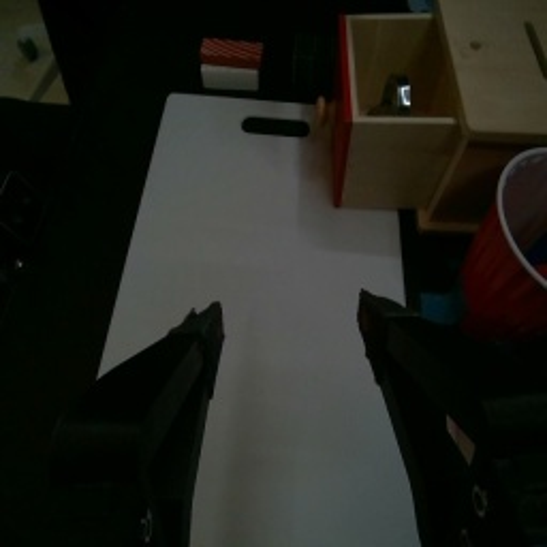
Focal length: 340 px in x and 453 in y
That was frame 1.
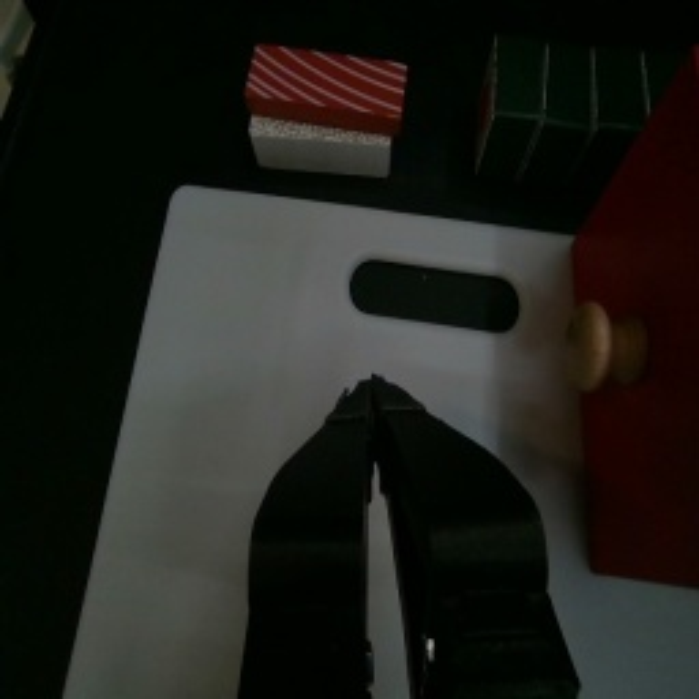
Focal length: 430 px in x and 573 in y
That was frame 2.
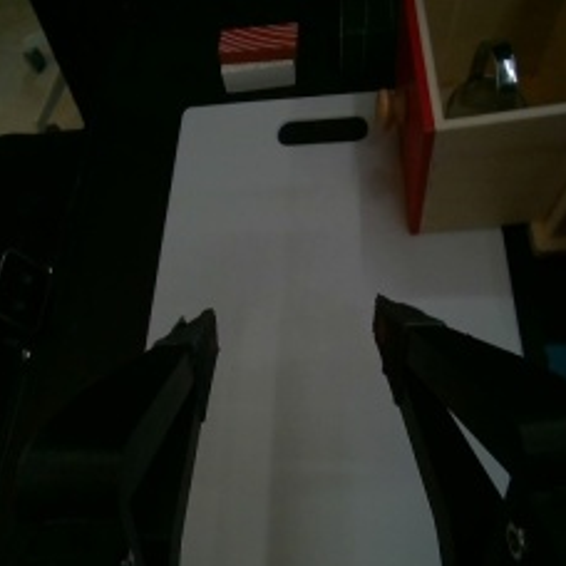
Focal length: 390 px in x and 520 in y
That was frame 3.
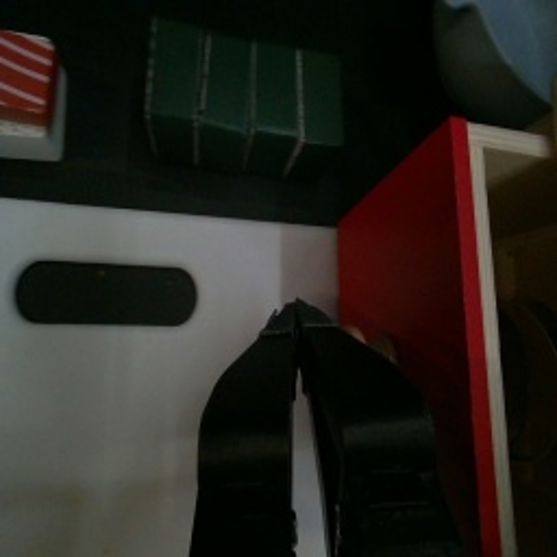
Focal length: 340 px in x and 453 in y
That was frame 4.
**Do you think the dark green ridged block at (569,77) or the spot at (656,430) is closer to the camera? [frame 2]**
The closer one is the spot at (656,430).

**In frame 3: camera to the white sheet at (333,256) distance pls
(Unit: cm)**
The white sheet at (333,256) sits about 30.7 centimeters away.

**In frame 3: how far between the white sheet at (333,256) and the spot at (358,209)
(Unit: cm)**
I get 3.9 centimeters.

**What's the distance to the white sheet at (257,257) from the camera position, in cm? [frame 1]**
About 33.1 centimeters.

